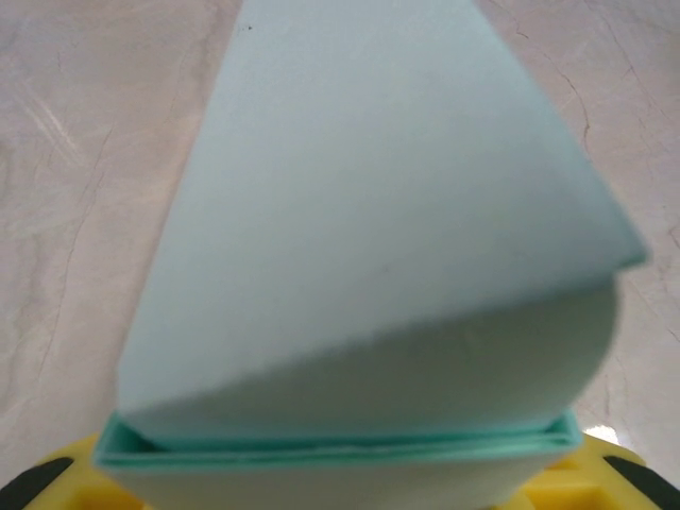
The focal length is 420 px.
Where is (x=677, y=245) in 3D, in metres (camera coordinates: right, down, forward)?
(0.144, -0.004, 0.174)

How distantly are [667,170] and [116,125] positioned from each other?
30.2cm

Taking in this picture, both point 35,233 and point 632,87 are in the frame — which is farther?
point 632,87

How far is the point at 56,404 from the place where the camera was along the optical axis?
0.156 m

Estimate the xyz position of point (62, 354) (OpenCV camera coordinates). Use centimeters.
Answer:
(-11.0, 4.0, 16.8)

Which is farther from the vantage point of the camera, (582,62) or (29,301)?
(582,62)

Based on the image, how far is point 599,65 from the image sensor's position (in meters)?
0.251

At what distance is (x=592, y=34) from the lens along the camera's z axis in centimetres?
27.1

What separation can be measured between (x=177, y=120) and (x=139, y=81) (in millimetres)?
60

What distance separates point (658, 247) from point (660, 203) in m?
0.026

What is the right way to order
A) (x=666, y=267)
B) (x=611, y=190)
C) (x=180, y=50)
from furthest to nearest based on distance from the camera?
(x=180, y=50) → (x=611, y=190) → (x=666, y=267)

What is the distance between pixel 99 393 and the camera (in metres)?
0.157

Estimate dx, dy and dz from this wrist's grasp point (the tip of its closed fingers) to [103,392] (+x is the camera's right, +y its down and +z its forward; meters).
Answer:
(-0.088, 0.017, 0.064)

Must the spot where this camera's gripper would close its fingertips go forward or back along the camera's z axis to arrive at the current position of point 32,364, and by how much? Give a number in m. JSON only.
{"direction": "forward", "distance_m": 0.073}

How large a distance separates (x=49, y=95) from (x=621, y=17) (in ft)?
1.286

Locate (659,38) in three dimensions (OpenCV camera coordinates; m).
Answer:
(0.206, -0.138, 0.262)

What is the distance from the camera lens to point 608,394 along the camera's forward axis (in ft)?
0.465

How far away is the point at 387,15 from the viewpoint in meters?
0.072

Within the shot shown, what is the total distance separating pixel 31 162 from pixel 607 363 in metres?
0.304

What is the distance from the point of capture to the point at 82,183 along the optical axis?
0.744 feet

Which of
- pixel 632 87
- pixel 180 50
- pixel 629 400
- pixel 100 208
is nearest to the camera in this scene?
pixel 629 400

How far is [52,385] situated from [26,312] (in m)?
0.041

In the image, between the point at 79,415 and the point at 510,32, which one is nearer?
the point at 79,415

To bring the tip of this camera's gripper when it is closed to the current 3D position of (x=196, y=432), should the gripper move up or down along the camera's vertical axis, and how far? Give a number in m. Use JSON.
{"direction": "up", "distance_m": 0.016}

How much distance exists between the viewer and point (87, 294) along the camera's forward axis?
0.183 metres

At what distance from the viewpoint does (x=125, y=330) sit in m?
0.171

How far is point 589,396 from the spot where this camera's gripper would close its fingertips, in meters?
0.101
